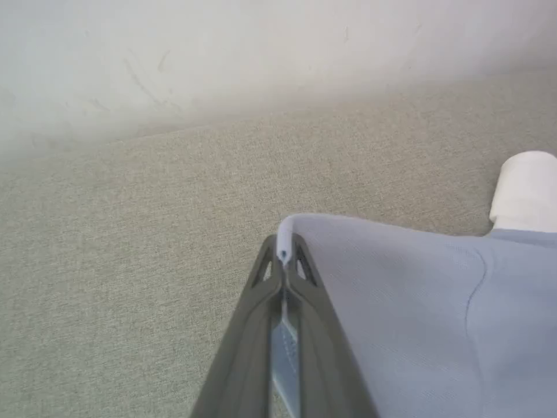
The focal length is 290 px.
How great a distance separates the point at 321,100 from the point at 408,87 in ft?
0.492

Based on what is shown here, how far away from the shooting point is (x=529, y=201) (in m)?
0.220

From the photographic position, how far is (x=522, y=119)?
0.298 m

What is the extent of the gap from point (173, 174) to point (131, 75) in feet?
0.575

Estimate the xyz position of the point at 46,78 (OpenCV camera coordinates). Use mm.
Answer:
(-265, -149, 325)

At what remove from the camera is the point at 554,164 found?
23.6 centimetres

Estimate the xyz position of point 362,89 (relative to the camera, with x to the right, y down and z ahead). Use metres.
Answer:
(0.130, -0.187, 0.441)

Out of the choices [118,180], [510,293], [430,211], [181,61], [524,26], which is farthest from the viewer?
[524,26]

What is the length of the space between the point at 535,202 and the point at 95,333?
33.9 cm

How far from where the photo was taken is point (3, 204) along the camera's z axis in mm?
256

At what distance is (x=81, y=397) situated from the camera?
0.169 m

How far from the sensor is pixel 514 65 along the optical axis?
18.14 inches

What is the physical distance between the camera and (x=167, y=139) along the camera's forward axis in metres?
0.295

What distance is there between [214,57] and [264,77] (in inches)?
2.79

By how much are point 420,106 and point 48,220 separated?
1.246 ft

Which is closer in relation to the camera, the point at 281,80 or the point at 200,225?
the point at 200,225

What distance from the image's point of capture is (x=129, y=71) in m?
0.341

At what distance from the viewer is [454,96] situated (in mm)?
328

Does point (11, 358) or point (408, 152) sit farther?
point (408, 152)

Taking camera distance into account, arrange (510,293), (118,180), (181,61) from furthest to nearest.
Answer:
(181,61), (118,180), (510,293)

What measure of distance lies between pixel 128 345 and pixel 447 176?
278 mm

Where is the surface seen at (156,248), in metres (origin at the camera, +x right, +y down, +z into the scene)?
(-0.091, 0.030, 0.219)

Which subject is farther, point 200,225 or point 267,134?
point 267,134
